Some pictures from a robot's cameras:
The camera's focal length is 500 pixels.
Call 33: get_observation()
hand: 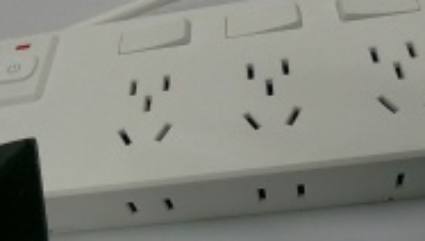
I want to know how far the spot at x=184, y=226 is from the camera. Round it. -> Roughly 17 centimetres
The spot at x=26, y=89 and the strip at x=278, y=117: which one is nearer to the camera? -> The strip at x=278, y=117
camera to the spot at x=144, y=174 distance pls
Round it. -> Roughly 16 centimetres
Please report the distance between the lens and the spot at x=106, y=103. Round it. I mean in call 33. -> Roughly 18 centimetres
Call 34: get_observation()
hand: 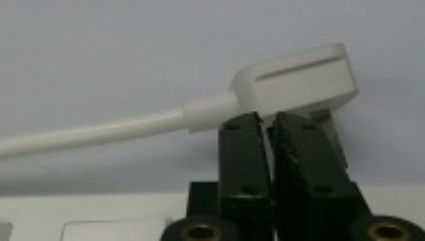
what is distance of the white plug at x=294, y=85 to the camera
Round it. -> Roughly 14 centimetres
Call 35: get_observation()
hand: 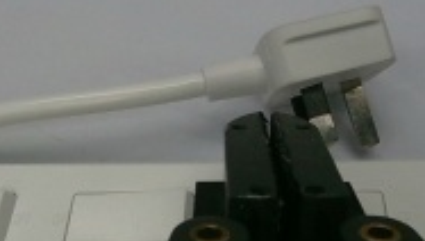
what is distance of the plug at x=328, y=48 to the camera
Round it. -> Roughly 13 centimetres
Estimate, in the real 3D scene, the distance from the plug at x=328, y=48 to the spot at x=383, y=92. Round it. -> Roughly 4 centimetres
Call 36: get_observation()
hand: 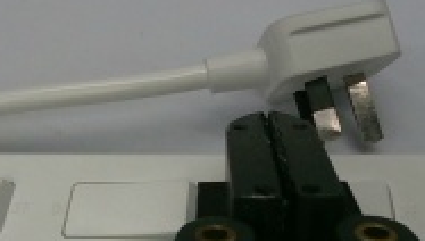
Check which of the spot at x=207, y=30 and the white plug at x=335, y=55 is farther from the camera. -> The spot at x=207, y=30
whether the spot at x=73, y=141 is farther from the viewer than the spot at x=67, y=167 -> Yes
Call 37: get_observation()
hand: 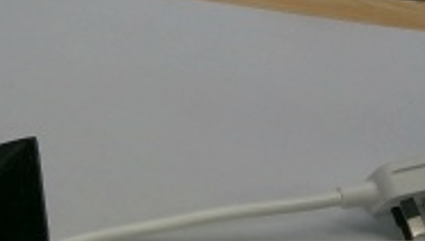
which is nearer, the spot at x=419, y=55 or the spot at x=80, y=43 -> The spot at x=419, y=55
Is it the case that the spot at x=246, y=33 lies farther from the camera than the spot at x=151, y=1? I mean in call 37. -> No
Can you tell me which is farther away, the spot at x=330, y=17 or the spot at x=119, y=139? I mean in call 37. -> The spot at x=330, y=17
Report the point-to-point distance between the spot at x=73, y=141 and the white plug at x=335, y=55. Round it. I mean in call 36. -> Roughly 8 centimetres
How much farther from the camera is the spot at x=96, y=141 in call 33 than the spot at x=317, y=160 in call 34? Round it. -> 9 centimetres
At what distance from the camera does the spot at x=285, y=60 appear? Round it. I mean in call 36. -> Roughly 13 centimetres
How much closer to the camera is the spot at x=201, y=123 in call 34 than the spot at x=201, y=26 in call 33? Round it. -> 5 centimetres
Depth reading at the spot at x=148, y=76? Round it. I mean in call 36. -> Roughly 14 centimetres
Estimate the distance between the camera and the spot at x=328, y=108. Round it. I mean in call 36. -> Roughly 14 centimetres
